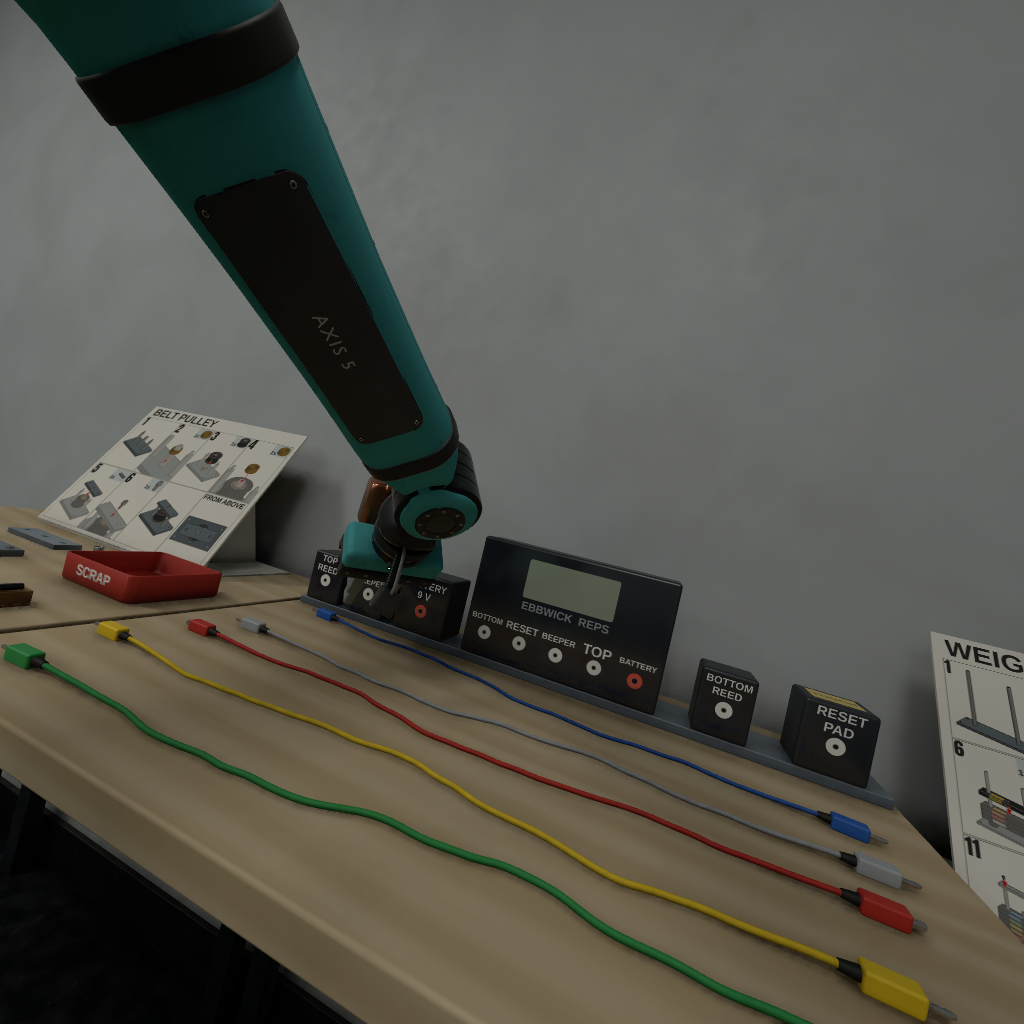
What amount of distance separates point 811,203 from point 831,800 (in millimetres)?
792

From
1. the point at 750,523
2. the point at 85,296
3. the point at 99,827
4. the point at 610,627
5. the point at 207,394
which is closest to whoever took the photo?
the point at 99,827

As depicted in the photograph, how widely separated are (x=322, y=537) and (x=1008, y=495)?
41.46 inches

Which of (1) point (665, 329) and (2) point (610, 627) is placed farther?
(1) point (665, 329)

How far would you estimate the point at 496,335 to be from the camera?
82.5 centimetres

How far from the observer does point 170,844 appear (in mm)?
238

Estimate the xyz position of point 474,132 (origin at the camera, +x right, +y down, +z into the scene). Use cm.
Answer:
(-7.2, -72.9, 88.1)

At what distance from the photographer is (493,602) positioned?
616mm

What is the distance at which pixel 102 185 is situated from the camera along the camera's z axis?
1235mm

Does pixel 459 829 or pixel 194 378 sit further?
pixel 194 378

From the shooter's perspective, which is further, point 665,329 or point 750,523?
point 665,329

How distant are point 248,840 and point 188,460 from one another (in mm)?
833

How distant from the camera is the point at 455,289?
86.1 centimetres

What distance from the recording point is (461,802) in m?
0.32

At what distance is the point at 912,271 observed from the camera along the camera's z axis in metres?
0.64

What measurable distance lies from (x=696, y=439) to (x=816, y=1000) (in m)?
0.61

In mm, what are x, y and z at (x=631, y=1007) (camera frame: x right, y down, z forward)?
(53, 219, 203)

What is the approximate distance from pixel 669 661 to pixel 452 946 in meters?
0.54

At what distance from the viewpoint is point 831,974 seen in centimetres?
24.6

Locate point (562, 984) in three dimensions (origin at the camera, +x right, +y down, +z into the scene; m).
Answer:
(0.023, 0.212, 0.206)

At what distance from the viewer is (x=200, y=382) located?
1048 millimetres

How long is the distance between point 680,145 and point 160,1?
2.720 ft

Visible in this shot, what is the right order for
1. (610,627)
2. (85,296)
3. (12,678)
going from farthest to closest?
(85,296), (610,627), (12,678)
